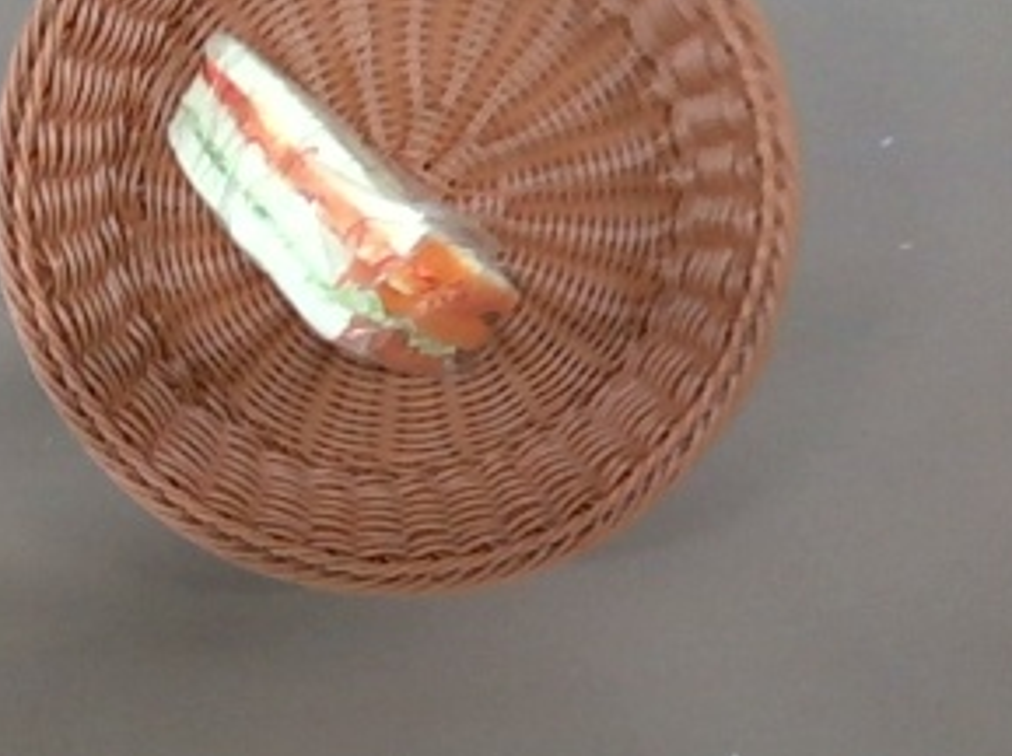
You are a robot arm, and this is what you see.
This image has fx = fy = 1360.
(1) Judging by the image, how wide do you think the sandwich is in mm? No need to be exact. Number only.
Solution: 51
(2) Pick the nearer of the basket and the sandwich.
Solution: sandwich
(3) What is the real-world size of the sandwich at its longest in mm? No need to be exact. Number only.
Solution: 139
